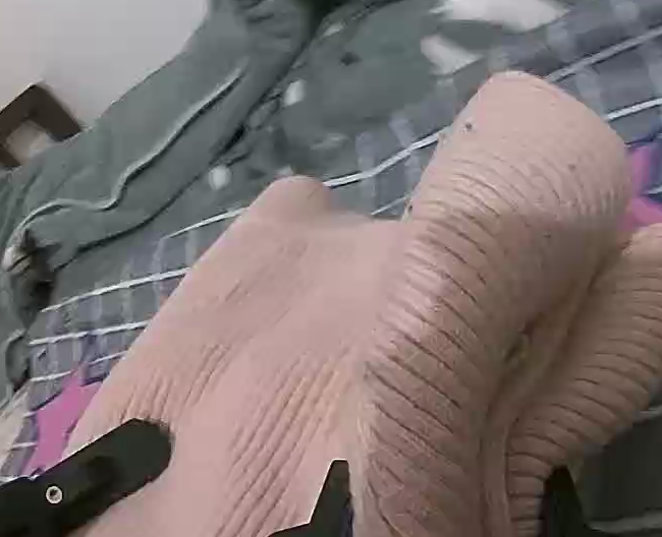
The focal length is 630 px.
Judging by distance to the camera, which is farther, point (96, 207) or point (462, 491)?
point (96, 207)

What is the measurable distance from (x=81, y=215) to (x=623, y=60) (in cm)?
52.9

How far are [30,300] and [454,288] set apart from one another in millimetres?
713

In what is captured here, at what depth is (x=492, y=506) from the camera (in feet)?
0.332

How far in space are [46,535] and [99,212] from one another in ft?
1.597

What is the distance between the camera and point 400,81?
40.8cm

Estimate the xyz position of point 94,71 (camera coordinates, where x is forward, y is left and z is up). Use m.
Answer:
(1.147, 0.480, 0.391)

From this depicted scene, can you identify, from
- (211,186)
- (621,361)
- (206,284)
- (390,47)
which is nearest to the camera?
(621,361)

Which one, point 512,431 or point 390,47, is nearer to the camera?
point 512,431

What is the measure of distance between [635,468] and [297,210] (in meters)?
0.187

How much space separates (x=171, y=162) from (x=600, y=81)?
1.253 feet

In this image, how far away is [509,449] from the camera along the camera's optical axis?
0.111 meters

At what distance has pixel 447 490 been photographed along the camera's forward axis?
0.098m

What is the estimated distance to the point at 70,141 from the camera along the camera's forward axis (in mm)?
833

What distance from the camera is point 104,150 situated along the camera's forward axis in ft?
2.223

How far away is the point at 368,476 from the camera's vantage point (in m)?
0.101

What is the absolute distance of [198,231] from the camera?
0.524 metres

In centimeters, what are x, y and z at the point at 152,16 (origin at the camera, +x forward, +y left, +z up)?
(100.2, 32.3, 43.4)

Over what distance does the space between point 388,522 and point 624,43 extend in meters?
0.300

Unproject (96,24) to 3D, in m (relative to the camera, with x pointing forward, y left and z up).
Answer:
(1.060, 0.453, 0.454)

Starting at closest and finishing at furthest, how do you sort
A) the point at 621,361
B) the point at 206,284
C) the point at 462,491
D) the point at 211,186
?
the point at 462,491
the point at 621,361
the point at 206,284
the point at 211,186

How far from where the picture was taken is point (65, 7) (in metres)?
1.051

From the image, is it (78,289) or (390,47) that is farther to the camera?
(78,289)
